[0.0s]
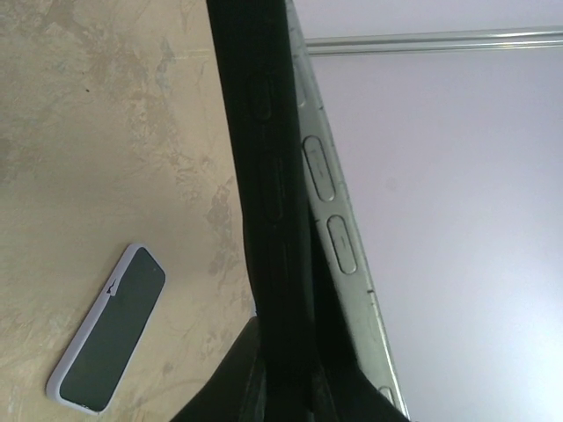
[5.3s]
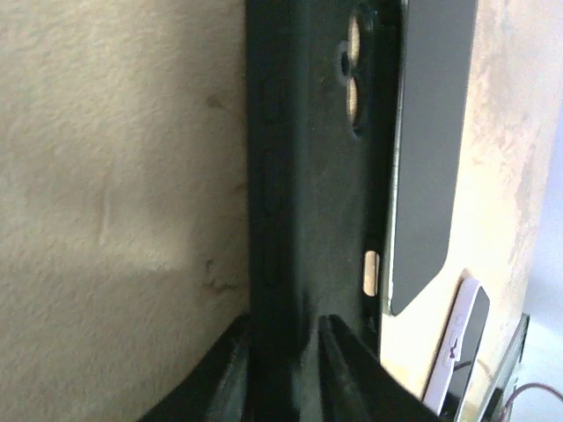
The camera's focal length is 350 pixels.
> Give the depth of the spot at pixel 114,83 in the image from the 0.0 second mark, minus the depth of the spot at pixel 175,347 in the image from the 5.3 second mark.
234 millimetres
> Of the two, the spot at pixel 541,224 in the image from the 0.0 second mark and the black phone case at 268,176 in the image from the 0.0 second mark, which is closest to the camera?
The black phone case at 268,176 in the image from the 0.0 second mark
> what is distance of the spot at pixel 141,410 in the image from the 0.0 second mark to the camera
~389 millimetres
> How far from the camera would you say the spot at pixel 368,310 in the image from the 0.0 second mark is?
~70 millimetres
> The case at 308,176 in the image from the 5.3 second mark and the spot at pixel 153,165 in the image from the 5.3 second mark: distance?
~44 millimetres
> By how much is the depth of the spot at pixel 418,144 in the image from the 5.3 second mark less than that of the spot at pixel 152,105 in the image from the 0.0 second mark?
232 millimetres
